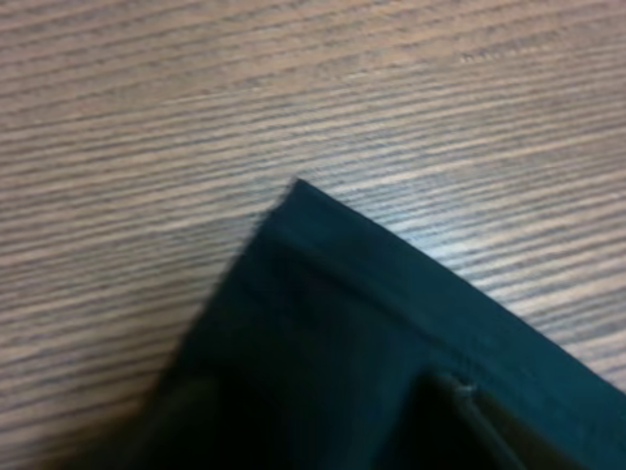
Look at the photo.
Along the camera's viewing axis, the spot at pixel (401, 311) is 4 inches out.
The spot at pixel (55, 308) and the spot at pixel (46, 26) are 3 inches apart.
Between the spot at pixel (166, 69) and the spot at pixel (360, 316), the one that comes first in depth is the spot at pixel (360, 316).
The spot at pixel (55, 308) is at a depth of 4 inches.
